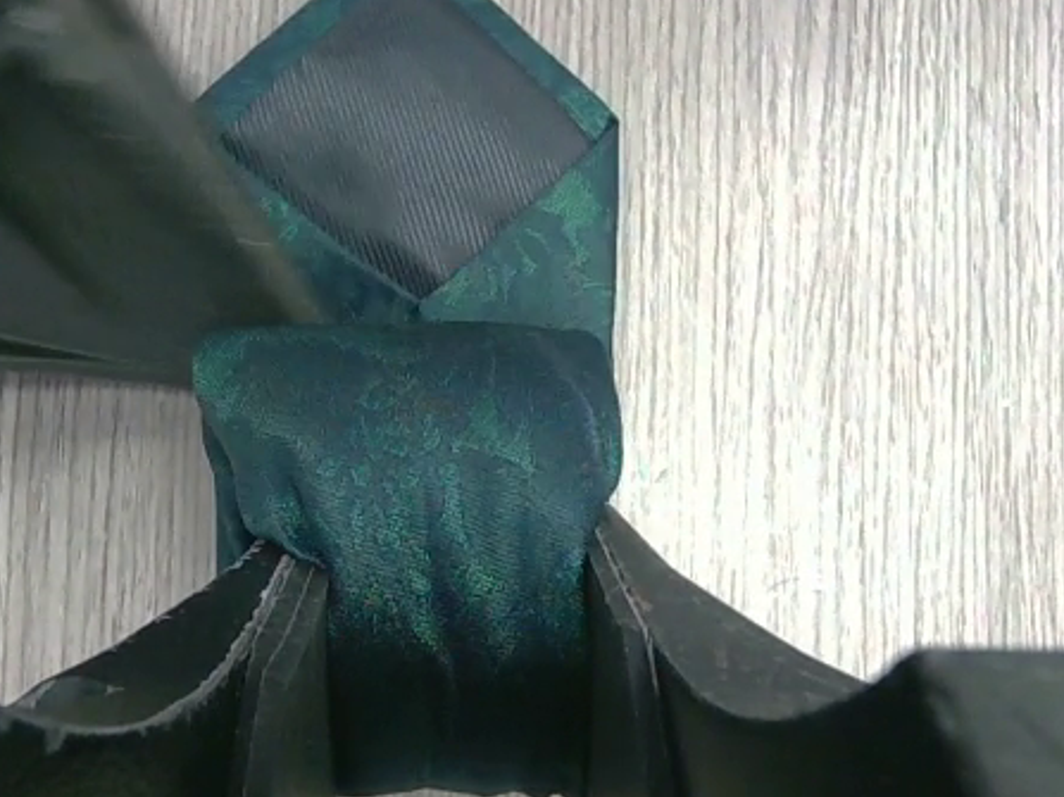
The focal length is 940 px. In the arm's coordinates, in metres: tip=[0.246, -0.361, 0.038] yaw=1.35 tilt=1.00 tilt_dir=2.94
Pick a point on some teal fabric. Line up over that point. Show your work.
Teal fabric: pixel (422, 446)
Going straight down, the gripper lands at: (459, 516)
Error right in the picture ≈ -0.003 m
Error up in the picture ≈ 0.010 m
Picture right, in the arm's axes = (cos(yaw), sin(yaw)) = (cos(1.35), sin(1.35)) = (0.219, 0.976)
Picture up, in the arm's axes = (-sin(yaw), cos(yaw)) = (-0.976, 0.219)
Move = error right * picture right + error up * picture up = -0.003 * (0.219, 0.976) + 0.010 * (-0.976, 0.219) = (-0.010, -0.001) m
Goal = tip + move = (0.246, -0.361) + (-0.010, -0.001) = (0.236, -0.362) m
Length of the move = sqrt((-0.010)^2 + (-0.001)^2) = 0.010 m
Lined up before moving (within 0.02 m)? 0.010 < 0.02, so yes
